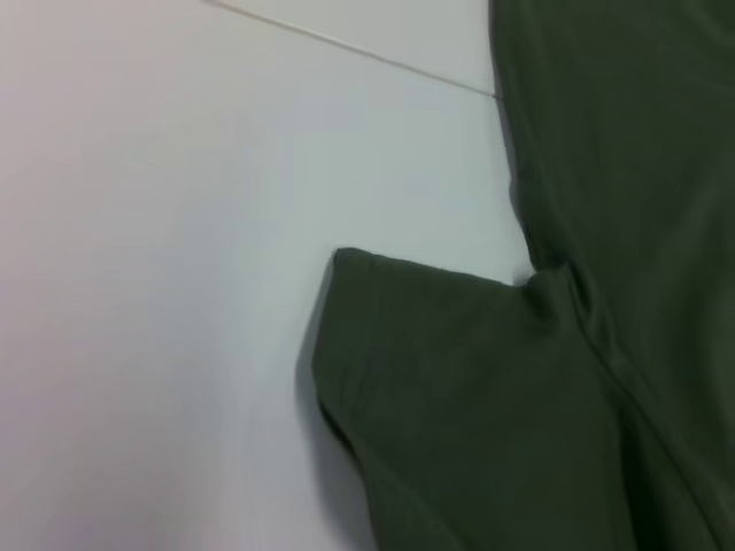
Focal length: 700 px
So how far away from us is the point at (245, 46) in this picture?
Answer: The camera is 0.283 meters from the point at (245, 46).
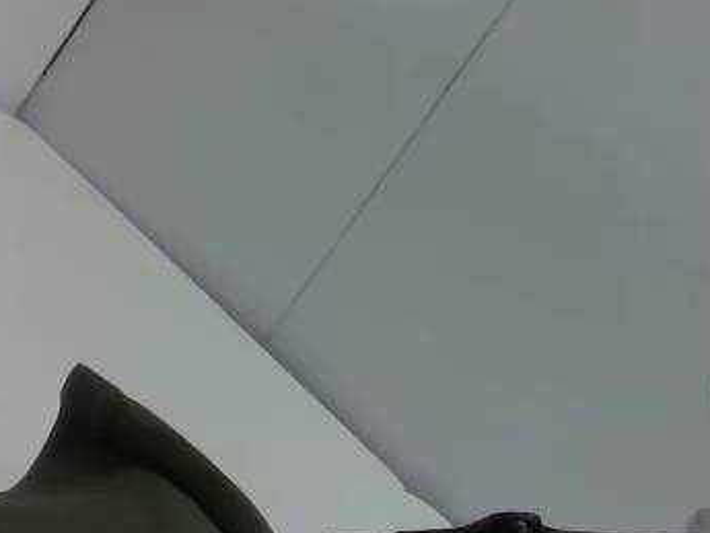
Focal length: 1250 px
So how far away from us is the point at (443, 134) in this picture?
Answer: The camera is 1.011 meters from the point at (443, 134).
